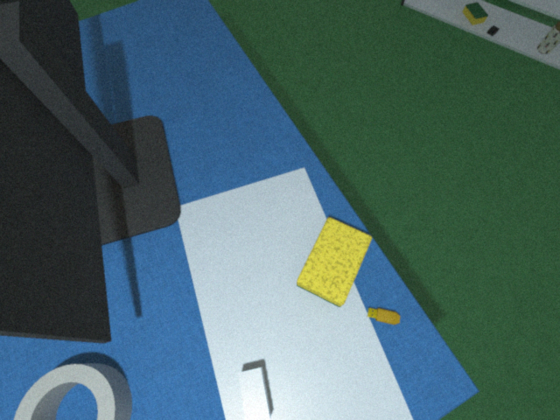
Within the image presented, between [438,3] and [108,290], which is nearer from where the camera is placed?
[108,290]

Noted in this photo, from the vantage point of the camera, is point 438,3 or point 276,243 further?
point 438,3

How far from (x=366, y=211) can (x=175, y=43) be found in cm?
88.6

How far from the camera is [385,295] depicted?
48.0 centimetres

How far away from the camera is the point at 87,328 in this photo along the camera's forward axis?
323 millimetres

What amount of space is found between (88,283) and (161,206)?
19.8 centimetres

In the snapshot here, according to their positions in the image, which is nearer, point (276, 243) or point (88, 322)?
point (88, 322)

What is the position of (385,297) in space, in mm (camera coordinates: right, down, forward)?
(150, 124, 479)

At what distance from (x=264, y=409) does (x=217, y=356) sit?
94 mm

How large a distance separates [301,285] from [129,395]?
25.9 centimetres

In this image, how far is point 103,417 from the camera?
1.252 ft

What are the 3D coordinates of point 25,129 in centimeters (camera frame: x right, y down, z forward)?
(-23.8, -7.6, 31.6)

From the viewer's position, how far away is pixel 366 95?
152.2 centimetres

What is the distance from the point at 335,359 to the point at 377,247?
171 mm

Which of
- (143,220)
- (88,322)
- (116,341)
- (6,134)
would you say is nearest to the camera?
(6,134)

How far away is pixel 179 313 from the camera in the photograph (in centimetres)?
47.3

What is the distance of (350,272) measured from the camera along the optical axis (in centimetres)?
46.3

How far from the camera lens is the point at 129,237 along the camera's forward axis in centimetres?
51.5

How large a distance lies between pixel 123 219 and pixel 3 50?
270 mm

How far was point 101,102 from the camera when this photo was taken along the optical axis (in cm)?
62.6

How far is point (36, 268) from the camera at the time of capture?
0.273 m

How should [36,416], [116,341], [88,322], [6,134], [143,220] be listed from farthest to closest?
[143,220] → [116,341] → [36,416] → [88,322] → [6,134]

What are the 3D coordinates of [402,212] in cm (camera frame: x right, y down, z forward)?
(47.1, 0.8, 129.1)
